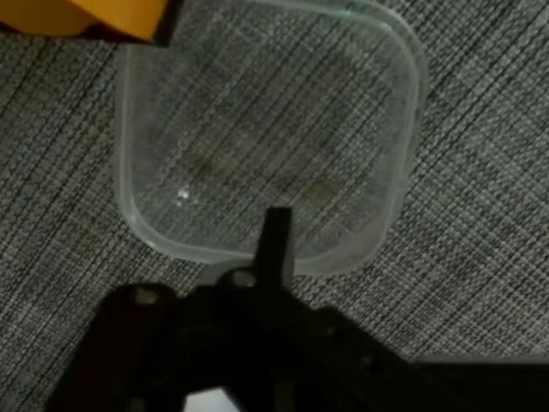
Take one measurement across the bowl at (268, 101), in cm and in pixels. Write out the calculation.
Actual size ≈ 10.5 cm
Edges: (115, 106), (414, 145)
Apparent size = √((414 − 115)² + (145 − 106)²) = 302 px
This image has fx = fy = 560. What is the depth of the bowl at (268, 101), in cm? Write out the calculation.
Distance = focal length × actual size / apparent size = 560 × 10.5 / 302 = 19.5 cm
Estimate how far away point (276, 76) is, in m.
0.193
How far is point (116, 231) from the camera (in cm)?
21.2
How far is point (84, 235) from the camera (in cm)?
21.2
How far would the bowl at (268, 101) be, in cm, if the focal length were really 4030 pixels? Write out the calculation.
Distance = focal length × actual size / apparent size = 4030 × 10.5 / 302 = 140.1 cm
